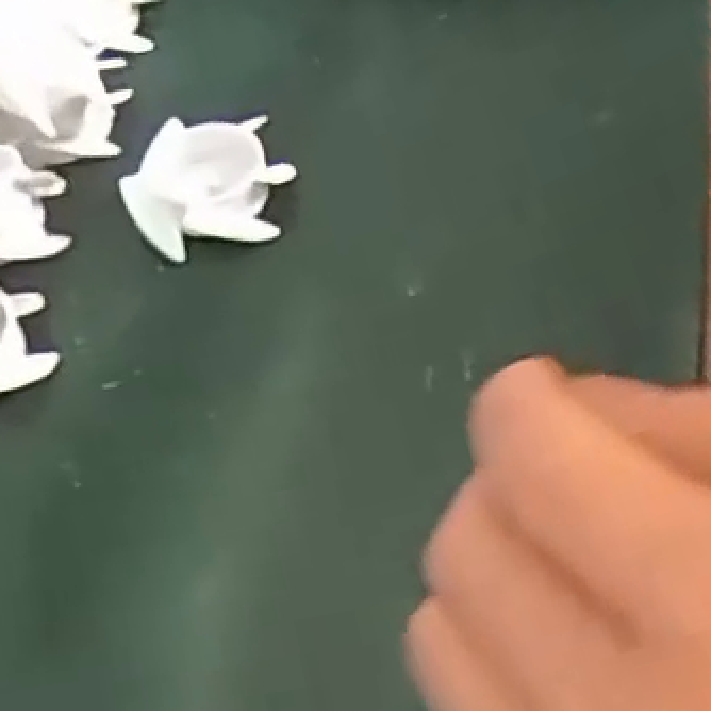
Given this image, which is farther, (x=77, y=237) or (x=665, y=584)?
(x=77, y=237)

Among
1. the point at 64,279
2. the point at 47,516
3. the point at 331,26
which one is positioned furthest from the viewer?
the point at 331,26

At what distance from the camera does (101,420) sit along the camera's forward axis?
0.854 feet

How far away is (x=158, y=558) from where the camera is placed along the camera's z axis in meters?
0.242

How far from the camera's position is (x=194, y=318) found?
278 millimetres

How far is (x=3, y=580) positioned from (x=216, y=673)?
0.049 meters

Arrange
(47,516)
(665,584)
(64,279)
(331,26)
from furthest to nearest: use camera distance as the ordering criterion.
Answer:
(331,26)
(64,279)
(47,516)
(665,584)

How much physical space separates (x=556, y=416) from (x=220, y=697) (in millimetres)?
90

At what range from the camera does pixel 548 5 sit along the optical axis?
346 millimetres

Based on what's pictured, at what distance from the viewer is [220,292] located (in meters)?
0.281

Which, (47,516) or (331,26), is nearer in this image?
(47,516)

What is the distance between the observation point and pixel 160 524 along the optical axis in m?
0.247

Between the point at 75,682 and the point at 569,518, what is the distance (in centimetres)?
11.0

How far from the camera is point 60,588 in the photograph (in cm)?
23.8

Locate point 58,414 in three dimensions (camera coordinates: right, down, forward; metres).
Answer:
(-0.066, 0.013, 0.261)

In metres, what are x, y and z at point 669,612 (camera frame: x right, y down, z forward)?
(0.039, 0.032, 0.152)

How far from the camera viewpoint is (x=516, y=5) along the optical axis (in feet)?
1.124

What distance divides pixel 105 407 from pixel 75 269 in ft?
0.137

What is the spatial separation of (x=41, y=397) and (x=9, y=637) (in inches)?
2.19

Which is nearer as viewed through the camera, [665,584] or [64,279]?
[665,584]

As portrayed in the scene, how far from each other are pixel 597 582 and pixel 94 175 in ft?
0.627

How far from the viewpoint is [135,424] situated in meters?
0.261

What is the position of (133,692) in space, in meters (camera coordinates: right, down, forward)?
(-0.042, 0.063, 0.222)
